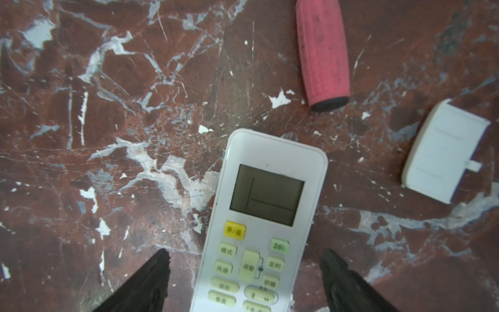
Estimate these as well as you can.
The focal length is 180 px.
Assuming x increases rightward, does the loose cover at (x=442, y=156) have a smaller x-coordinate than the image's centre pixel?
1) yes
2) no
2

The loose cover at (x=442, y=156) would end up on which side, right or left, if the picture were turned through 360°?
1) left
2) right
2

